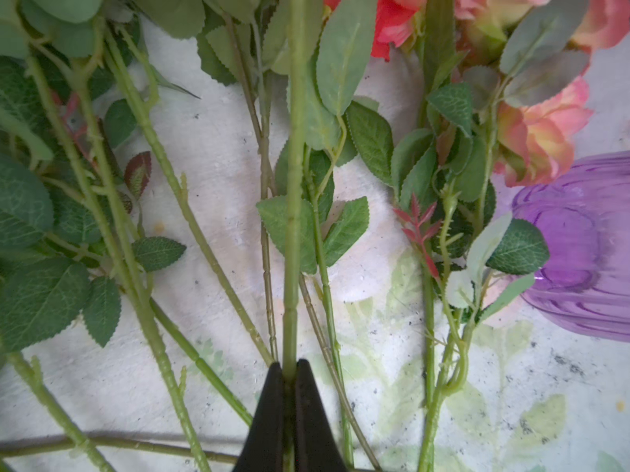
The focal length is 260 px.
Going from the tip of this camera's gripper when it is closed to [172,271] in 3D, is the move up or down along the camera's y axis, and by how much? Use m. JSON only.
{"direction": "up", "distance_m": 0.027}

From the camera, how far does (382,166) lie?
0.557 feet

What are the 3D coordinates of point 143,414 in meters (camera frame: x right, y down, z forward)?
(-0.102, 0.099, 0.151)

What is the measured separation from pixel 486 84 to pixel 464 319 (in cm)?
12.5

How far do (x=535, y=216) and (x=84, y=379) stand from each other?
291mm

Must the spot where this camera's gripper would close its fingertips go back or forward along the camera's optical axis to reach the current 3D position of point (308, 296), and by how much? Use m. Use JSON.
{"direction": "forward", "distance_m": 0.075}

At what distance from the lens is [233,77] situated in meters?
0.165

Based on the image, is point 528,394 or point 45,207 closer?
point 45,207

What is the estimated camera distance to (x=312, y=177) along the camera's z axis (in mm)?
163

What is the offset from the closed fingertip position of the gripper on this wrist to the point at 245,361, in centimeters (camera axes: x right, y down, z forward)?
(-3.6, 2.5, 6.8)

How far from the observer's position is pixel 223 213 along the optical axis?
164 millimetres

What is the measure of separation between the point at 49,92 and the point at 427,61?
0.199 metres

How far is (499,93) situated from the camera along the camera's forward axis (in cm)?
14.8

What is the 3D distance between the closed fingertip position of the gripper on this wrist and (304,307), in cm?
7.6

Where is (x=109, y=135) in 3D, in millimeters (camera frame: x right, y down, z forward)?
(-111, -51, 132)

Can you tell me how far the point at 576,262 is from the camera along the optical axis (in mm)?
171

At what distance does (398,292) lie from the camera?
186mm

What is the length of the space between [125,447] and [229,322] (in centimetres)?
8.6

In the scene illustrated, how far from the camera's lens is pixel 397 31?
0.161m

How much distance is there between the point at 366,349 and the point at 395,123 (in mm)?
147

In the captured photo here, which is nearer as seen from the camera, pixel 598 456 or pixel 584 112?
pixel 584 112

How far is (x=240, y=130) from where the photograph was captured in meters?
0.168

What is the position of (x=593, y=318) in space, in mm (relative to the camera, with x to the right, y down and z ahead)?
(168, 47, 178)

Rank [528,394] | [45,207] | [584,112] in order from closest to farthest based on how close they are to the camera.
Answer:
1. [45,207]
2. [584,112]
3. [528,394]

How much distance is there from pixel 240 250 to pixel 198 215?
0.033m

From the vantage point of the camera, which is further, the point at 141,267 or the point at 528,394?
the point at 528,394

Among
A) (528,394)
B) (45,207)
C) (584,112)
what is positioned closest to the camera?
(45,207)
